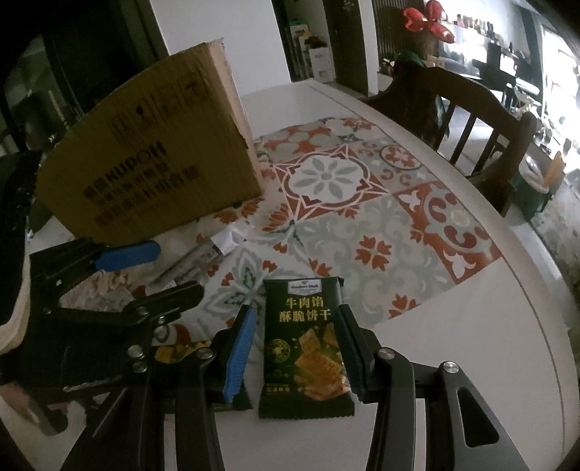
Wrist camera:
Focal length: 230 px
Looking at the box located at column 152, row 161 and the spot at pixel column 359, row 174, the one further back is the spot at pixel column 359, row 174.
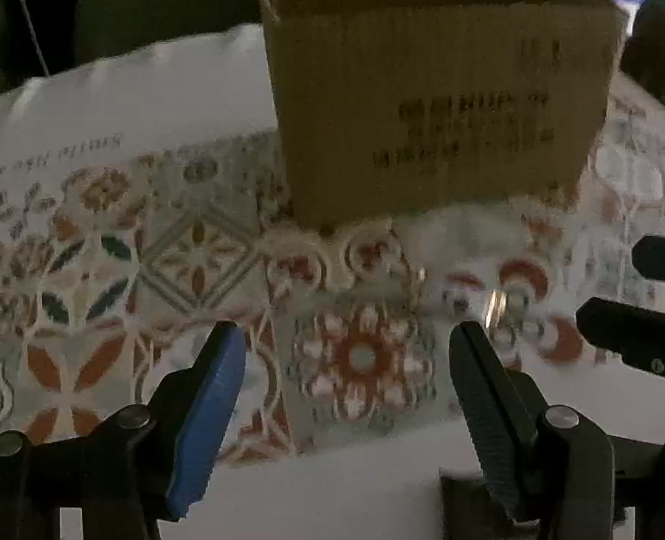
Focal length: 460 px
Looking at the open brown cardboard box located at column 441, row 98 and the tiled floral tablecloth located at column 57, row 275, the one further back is the tiled floral tablecloth.
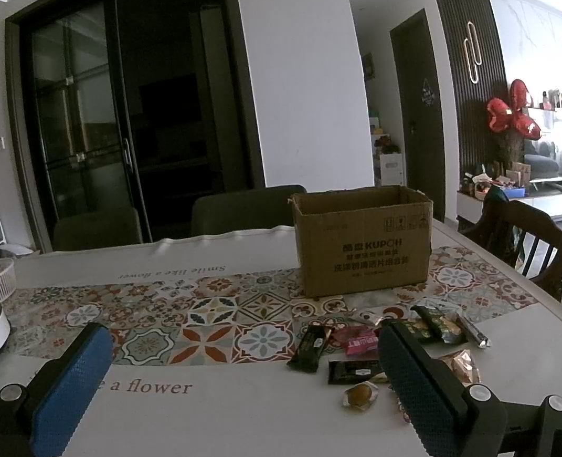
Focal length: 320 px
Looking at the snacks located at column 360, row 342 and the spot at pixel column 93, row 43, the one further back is the spot at pixel column 93, row 43.
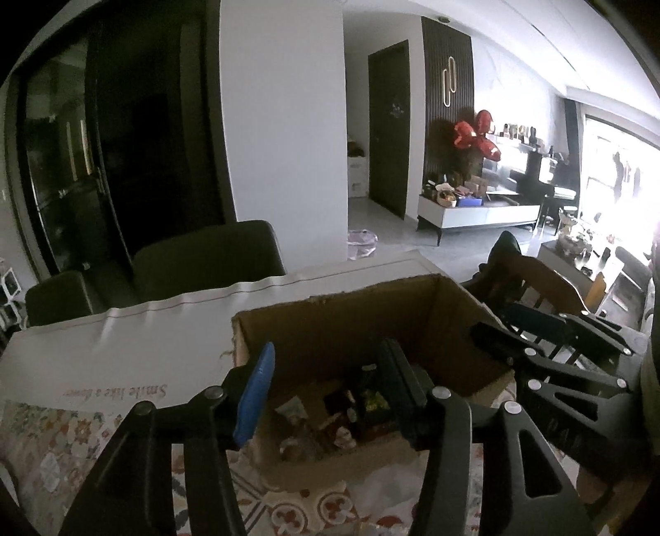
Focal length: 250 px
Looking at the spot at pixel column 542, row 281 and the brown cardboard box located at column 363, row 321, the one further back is the spot at pixel column 542, row 281.
